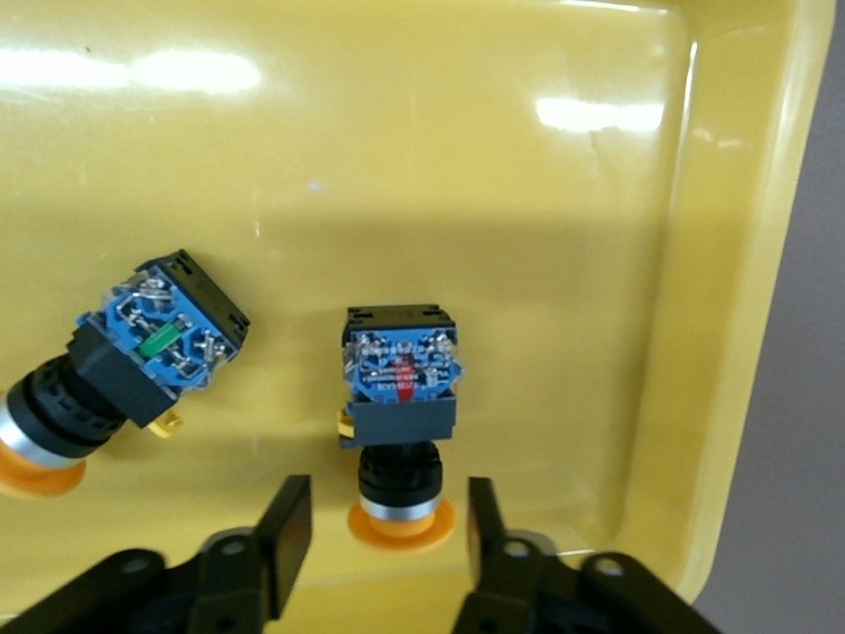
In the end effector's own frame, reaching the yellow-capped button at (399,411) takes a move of 0.3 centimetres right, 3.1 centimetres up and 0.1 centimetres back.
